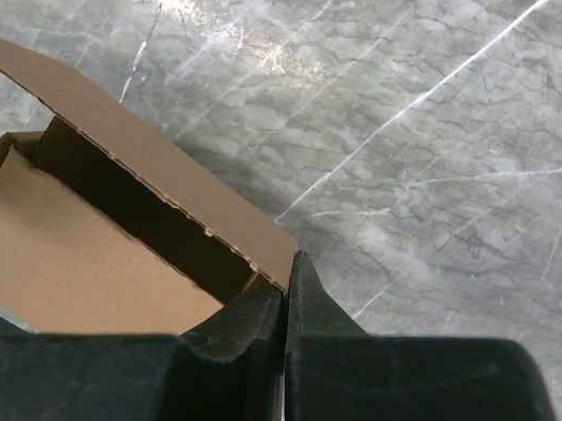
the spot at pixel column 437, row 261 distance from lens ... 24.5 centimeters
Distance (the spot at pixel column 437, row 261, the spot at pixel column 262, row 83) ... 14.8 centimeters
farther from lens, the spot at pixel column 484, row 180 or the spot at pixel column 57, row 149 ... the spot at pixel column 484, row 180
